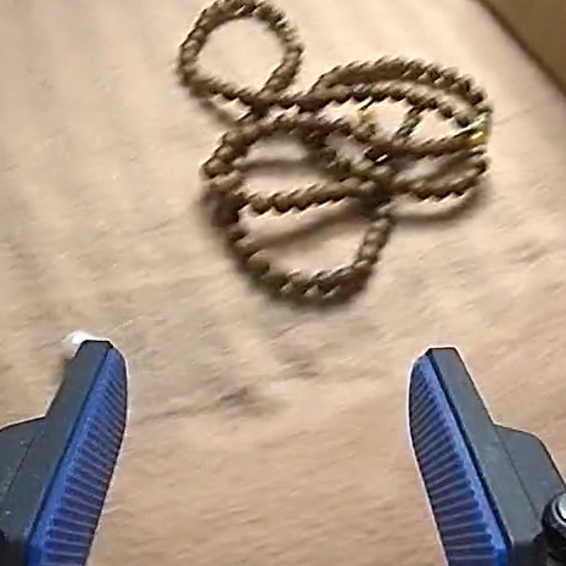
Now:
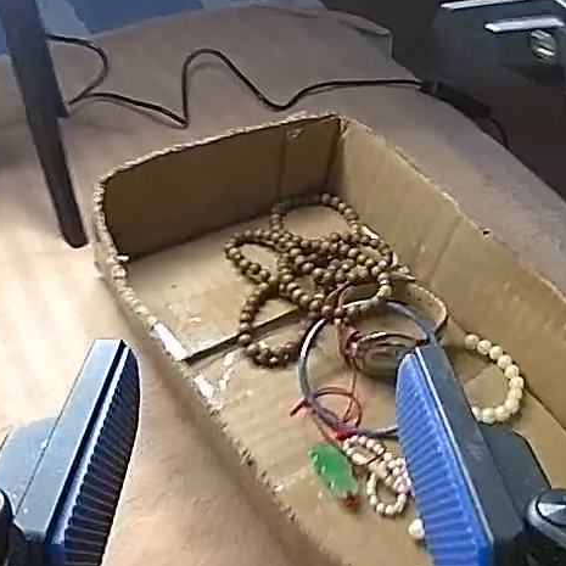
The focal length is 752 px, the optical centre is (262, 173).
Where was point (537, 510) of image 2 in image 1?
on the gripper
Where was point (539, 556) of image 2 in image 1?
on the gripper
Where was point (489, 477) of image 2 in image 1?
on the gripper
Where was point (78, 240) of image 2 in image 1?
out of view
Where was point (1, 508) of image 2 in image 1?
on the gripper
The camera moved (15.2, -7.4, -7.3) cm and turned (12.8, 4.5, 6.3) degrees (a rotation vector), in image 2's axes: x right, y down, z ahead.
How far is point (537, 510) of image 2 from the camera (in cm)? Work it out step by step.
Match in image 1: it moves with the camera, so can't triangulate
Depth by eye ≈ 7.4 cm
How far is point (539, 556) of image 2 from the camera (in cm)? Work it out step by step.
Match in image 1: it moves with the camera, so can't triangulate
Depth by eye ≈ 7.0 cm
